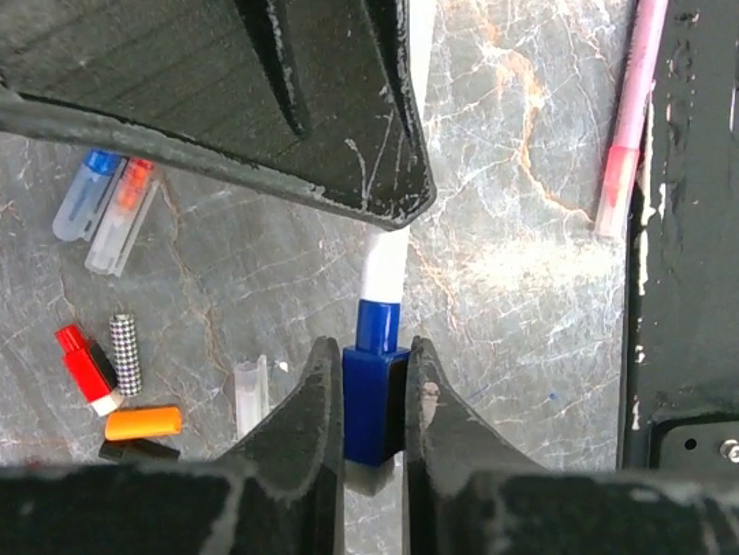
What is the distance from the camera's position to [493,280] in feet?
0.88

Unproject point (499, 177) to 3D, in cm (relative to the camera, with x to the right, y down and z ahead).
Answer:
(5.7, -4.4, 25.7)

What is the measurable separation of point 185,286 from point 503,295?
0.14 m

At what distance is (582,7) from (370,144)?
0.616ft

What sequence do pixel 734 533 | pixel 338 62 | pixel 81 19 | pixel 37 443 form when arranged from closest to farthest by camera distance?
pixel 734 533 → pixel 81 19 → pixel 338 62 → pixel 37 443

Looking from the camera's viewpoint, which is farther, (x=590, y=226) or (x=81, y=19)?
(x=590, y=226)

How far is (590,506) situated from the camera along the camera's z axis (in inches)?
1.29

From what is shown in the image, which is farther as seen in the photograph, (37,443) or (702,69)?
(37,443)

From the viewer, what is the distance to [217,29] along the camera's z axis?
3.09 inches

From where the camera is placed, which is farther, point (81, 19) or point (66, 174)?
point (66, 174)

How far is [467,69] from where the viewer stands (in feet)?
0.81

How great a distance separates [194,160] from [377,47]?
0.04 meters

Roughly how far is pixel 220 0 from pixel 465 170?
0.616 ft

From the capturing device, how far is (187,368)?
0.879 feet

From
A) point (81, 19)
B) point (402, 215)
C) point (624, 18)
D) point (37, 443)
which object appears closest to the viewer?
point (81, 19)

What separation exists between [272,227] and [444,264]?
7.7cm

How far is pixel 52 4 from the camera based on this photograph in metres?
0.06

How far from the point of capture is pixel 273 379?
0.27 m

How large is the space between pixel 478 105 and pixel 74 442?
236 mm

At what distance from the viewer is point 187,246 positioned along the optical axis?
0.26 meters

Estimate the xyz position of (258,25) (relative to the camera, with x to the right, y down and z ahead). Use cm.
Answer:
(-1.5, -3.5, 8.1)

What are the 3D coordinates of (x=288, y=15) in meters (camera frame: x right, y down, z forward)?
(-0.011, -0.037, 0.083)

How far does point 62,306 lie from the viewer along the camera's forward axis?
0.848ft
